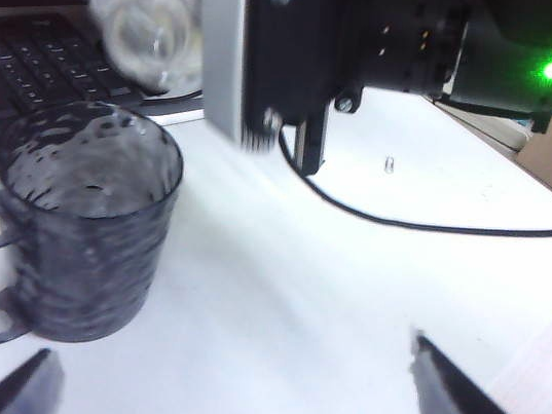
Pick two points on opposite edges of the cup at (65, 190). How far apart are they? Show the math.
Physical span ≈ 11.9 cm
Edges: (21, 334), (92, 103)
Apparent span = sqrt((92 - 21)^2 + (334 - 103)^2) = 242 px
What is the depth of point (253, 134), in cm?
17.1
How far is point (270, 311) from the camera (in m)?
0.283
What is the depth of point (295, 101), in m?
0.177
